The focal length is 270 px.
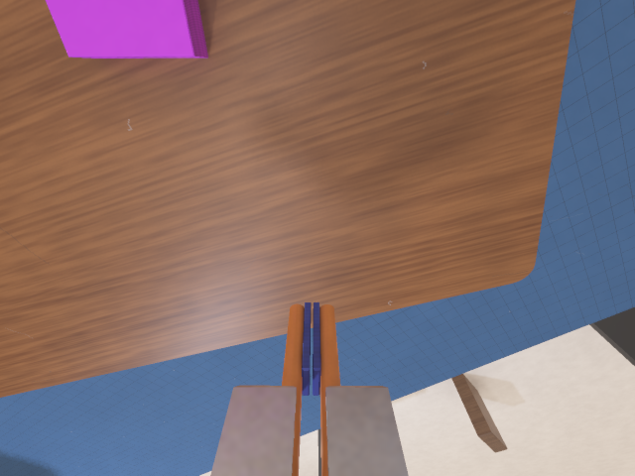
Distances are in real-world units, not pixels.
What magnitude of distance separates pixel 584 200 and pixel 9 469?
26.05 inches

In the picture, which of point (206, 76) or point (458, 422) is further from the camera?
point (458, 422)

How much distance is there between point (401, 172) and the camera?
14.4 cm

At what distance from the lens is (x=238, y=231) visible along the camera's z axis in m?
0.16

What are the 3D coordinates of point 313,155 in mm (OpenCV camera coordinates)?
(-2, -43, 139)

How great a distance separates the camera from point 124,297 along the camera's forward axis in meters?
0.19

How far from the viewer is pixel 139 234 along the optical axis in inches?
6.39

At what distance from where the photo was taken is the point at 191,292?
0.615ft

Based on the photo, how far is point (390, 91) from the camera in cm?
12.4

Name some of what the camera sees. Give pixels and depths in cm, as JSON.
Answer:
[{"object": "block", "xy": [130, 28], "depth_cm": 9.7}]

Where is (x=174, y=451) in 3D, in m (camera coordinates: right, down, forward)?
(-0.173, 0.258, 0.324)

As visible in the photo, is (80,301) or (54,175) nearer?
(54,175)

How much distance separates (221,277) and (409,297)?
5.21 inches

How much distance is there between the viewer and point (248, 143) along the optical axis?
13.5cm

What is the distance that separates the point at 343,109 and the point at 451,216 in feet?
0.29

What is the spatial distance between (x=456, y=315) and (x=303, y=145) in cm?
17.1

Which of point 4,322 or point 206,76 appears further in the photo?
point 4,322

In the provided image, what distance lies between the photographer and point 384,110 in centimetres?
12.8
